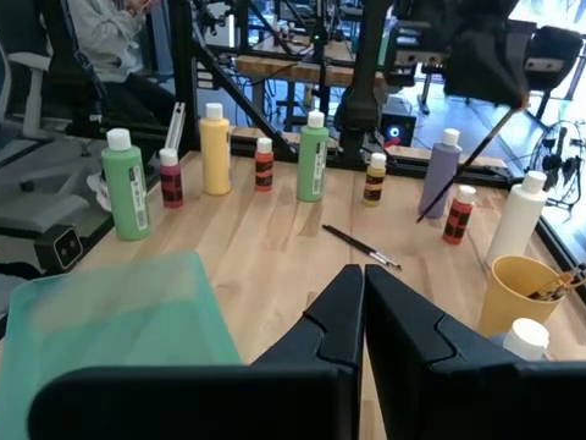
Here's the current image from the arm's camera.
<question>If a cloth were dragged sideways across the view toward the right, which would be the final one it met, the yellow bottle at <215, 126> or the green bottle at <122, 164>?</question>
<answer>the yellow bottle</answer>
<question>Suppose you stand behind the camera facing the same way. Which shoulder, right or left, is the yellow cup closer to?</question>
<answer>right</answer>
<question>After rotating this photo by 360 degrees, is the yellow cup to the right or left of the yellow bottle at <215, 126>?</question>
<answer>right</answer>
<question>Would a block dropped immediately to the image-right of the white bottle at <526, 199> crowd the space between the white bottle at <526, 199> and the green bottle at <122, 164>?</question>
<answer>no</answer>
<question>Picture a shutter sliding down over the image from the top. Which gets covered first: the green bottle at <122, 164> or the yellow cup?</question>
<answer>the green bottle</answer>
